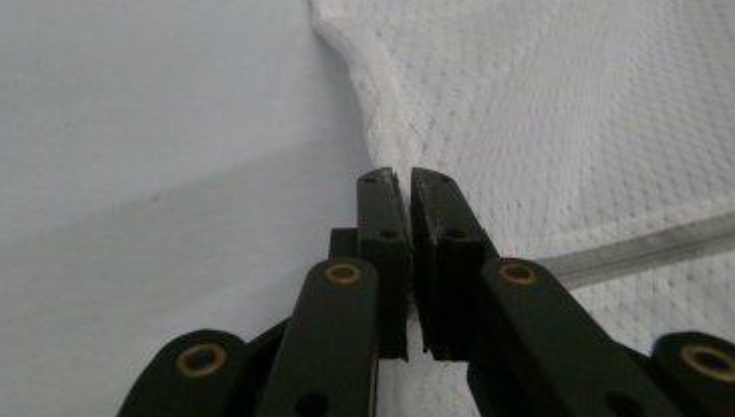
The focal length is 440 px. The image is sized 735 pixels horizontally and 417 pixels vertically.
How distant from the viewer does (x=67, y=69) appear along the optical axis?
0.421ft

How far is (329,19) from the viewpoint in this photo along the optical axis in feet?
0.558

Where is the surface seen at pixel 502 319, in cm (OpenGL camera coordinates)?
(2.0, -1.6, -6.5)

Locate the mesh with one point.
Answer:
[538,89]

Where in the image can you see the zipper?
[667,246]

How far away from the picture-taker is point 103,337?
4.32 inches

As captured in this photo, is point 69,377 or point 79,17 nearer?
point 69,377

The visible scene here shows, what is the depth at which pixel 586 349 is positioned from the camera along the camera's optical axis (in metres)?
0.058

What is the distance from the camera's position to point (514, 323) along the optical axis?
0.204ft

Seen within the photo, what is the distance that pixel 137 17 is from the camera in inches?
5.62

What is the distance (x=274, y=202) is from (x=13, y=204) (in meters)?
0.069

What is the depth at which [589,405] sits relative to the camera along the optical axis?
0.162ft

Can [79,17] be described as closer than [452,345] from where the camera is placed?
No

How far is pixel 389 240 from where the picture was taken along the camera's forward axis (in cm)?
8.2

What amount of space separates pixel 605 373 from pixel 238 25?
0.154 metres

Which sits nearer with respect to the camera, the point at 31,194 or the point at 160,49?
the point at 31,194

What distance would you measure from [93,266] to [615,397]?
0.119 metres

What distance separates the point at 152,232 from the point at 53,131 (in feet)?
0.133

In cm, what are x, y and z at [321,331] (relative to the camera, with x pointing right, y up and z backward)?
(-0.7, -1.7, -6.2)
